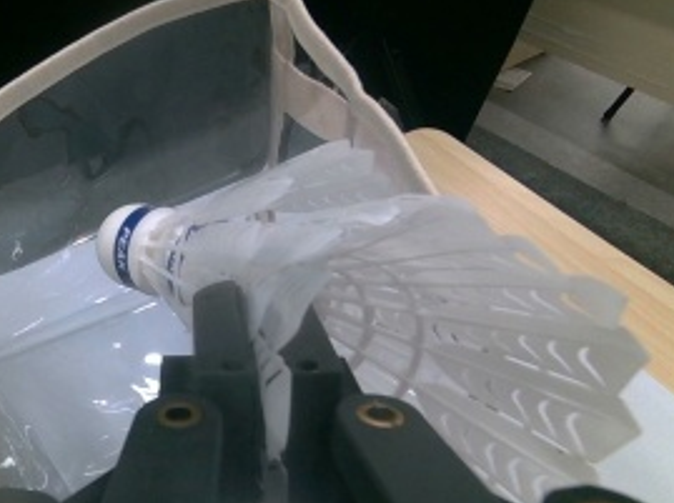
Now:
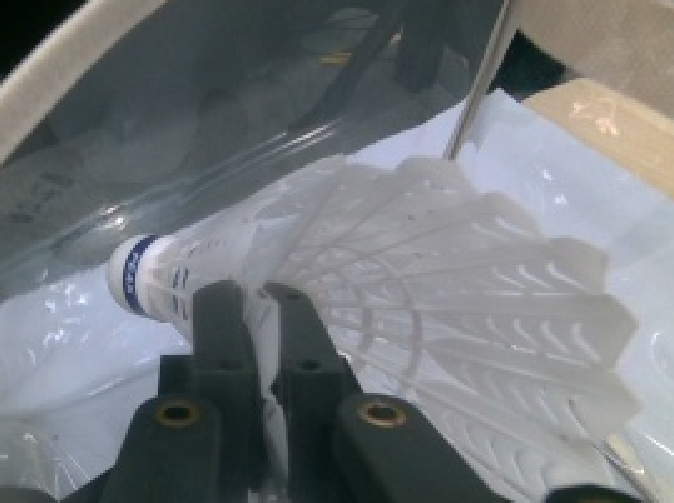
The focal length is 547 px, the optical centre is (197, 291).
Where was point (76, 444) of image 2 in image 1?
[5, 387]
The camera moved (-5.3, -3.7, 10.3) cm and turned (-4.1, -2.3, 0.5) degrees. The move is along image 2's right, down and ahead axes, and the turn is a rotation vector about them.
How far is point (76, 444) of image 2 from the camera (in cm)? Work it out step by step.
Match in image 1: (5, 387)
Lens distortion: small
Without the rotation = (5, 387) rotated by (4.1, 2.3, -0.5) degrees = (32, 348)
Shift in y = 348 − 444 = -96 px
Pixels from centre = 348 − 291 = 57 px
Depth = (focal length × move down − pixels from centre × move ahead) ÷ shift = (547 × (-3.7) − 57 × 10.3) ÷ (-96) = (-2023.9 − 587.1) ÷ (-96) = -2611 ÷ (-96) = 27.2 cm
